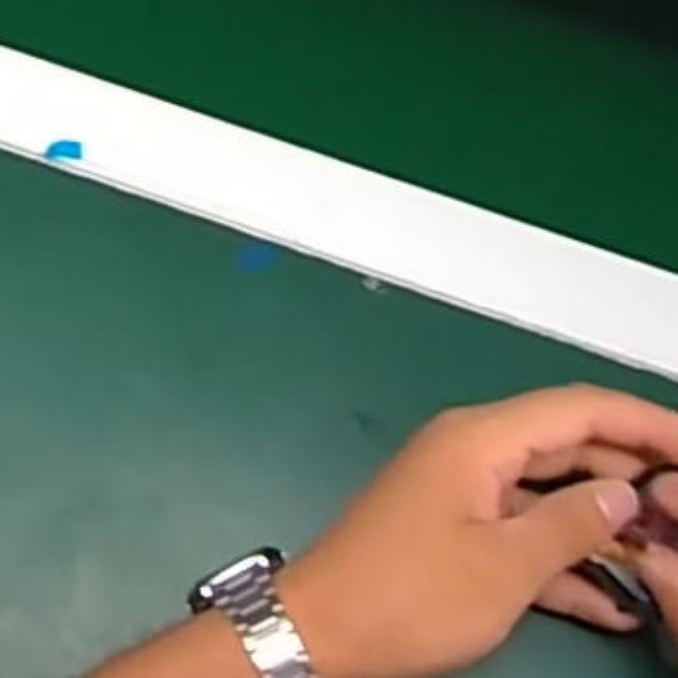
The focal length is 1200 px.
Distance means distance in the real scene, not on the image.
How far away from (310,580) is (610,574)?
0.10 meters

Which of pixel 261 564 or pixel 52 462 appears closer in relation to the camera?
pixel 261 564

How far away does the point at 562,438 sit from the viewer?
0.37m

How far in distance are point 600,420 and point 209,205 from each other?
0.17 m

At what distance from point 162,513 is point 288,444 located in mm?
51

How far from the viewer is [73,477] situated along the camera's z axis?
0.42m

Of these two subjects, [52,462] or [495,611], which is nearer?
[495,611]

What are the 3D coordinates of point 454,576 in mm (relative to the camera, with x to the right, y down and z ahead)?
(33, 69, 345)

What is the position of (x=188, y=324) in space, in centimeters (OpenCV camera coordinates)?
(-5.6, -0.5, 44.3)

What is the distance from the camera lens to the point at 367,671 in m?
0.35

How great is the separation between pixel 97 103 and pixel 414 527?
0.23 m

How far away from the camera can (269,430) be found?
16.86 inches

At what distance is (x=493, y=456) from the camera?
36.4 centimetres

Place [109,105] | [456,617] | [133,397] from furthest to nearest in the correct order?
[109,105], [133,397], [456,617]

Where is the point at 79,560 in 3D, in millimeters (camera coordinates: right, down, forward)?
(-90, 77, 410)

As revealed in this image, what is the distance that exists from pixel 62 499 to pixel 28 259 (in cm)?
9.3

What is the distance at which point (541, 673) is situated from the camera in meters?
0.40

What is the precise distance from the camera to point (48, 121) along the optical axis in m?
0.47

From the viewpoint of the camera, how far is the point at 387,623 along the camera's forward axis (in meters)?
0.35

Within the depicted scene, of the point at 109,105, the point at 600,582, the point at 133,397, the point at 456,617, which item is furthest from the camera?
the point at 109,105

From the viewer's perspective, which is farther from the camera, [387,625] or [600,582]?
[600,582]

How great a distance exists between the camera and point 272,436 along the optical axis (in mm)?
428

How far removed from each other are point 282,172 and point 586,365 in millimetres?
136
